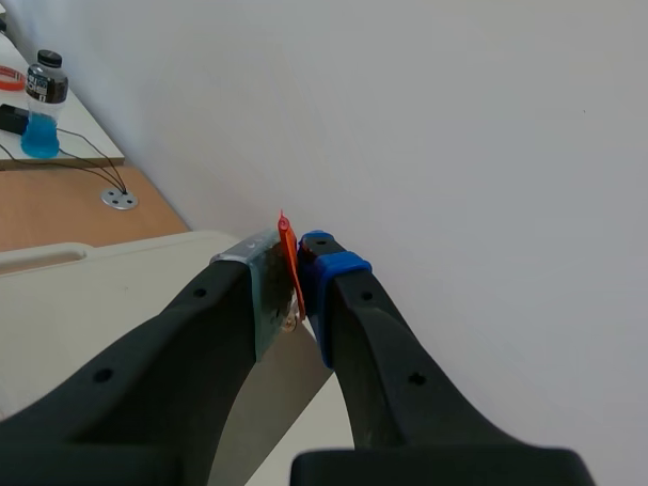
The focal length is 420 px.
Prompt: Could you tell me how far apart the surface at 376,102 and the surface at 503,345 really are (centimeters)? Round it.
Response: 39 cm

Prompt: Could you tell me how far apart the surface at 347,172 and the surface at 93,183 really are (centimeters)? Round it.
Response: 61 cm

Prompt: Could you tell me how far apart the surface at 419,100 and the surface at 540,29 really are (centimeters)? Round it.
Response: 17 cm

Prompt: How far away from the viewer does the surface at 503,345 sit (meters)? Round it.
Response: 0.56 m

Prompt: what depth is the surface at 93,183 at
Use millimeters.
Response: 937 mm

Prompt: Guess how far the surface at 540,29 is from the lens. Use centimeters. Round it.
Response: 47 cm

